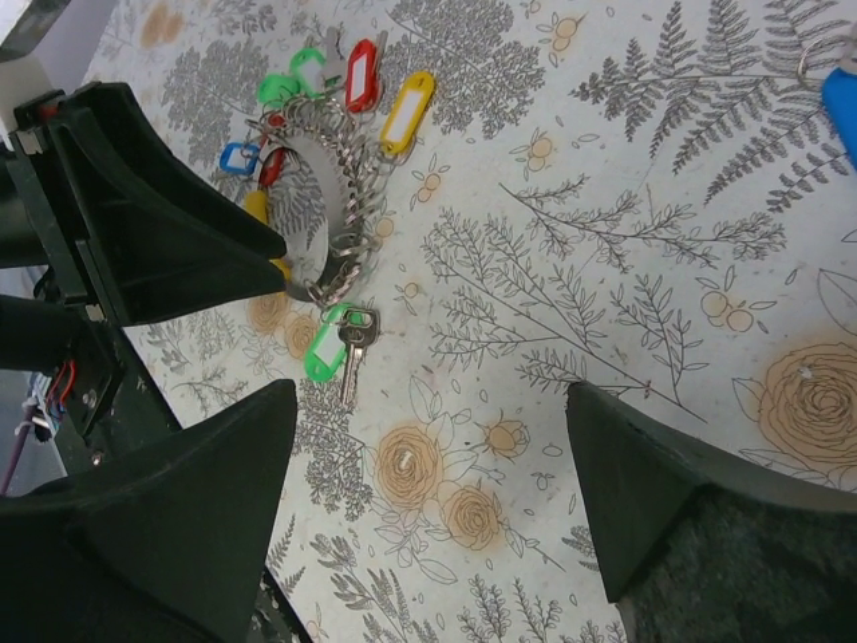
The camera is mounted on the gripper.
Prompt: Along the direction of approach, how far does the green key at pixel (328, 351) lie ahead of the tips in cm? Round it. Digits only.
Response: 10

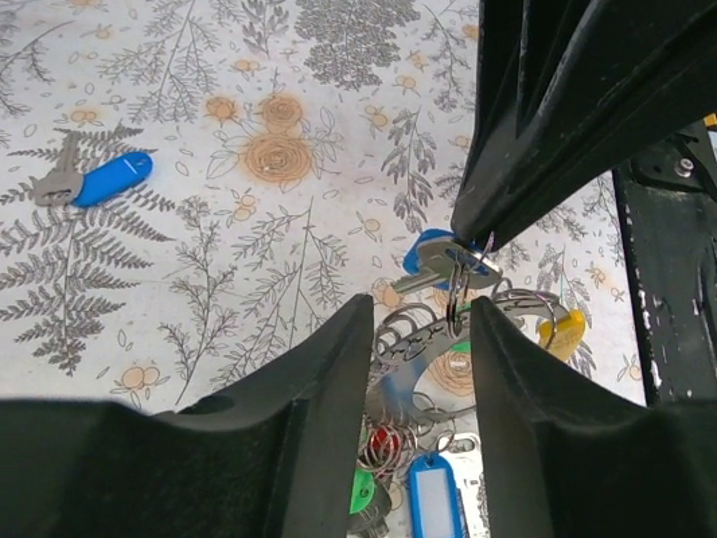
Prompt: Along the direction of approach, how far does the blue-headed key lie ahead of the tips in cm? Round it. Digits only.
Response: 2

